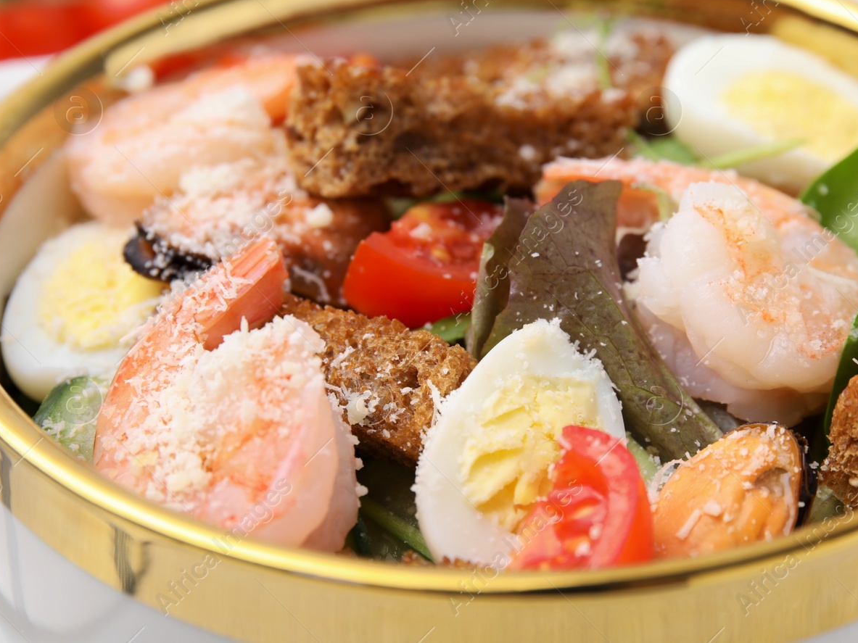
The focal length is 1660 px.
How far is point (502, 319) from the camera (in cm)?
19.2
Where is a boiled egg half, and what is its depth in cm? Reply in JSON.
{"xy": [772, 106], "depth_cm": 24.2}
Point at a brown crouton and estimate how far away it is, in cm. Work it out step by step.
Pixel: (468, 115)
Endpoints: (291, 143), (660, 80)
Size in pixels = √((660 − 291)² + (143 − 80)²) = 374 px
Physical size ≈ 4.9 cm
Distance from the camera = focal length × physical size / size in pixels = 1660 × 4.9 / 374 = 21.7 cm
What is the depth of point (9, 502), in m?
0.170
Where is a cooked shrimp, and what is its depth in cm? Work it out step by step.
Pixel: (739, 287)
Endpoints: (618, 159), (830, 389)
Size in pixels = √((830 − 618)² + (389 − 159)²) = 313 px
Physical size ≈ 3.6 cm
Distance from the camera = focal length × physical size / size in pixels = 1660 × 3.6 / 313 = 19.1 cm
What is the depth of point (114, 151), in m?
0.219
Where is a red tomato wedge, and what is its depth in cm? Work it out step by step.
Pixel: (422, 263)
Endpoints: (352, 308), (500, 211)
Size in pixels = √((500 − 352)² + (308 − 211)²) = 177 px
Physical size ≈ 2.2 cm
Distance from the camera = focal length × physical size / size in pixels = 1660 × 2.2 / 177 = 20.6 cm
